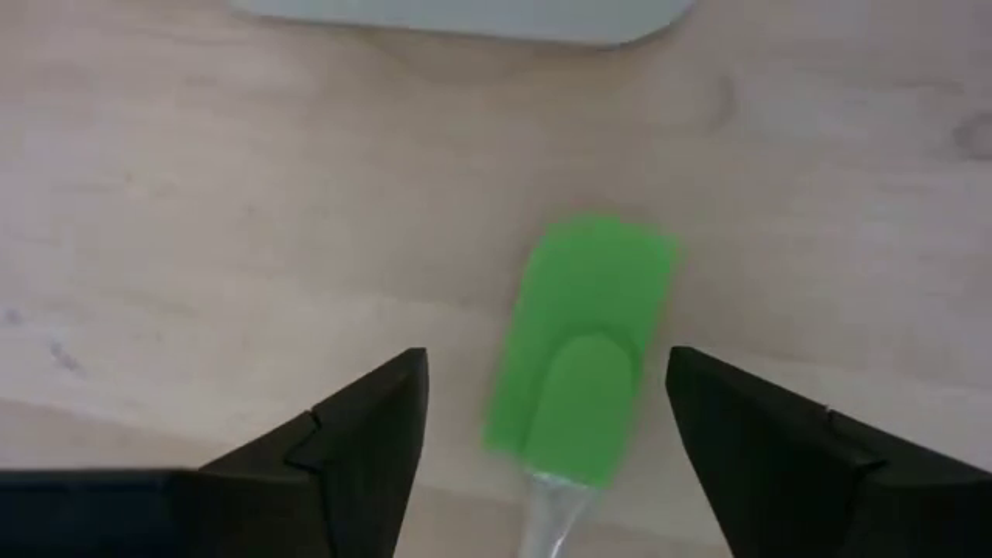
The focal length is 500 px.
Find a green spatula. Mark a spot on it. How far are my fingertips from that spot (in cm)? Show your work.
Where the fingertips would meet: pixel (546, 367), depth ≈ 10.9 cm
Green spatula: pixel (578, 360), depth ≈ 12.1 cm
Ahead = object depth - fingertip depth = 12.1 - 10.9 = 1.2 cm
Right of the fingertips ≈ 0.9 cm
Down from the fingertips ≈ 0.0 cm
Distance = sqrt(ahead^2 + right^2 + down^2) = sqrt(1.2^2 + 0.9^2 + 0.0^2) = 1.5 cm
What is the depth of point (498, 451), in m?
0.126
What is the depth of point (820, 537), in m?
0.063
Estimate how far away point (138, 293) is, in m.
0.136
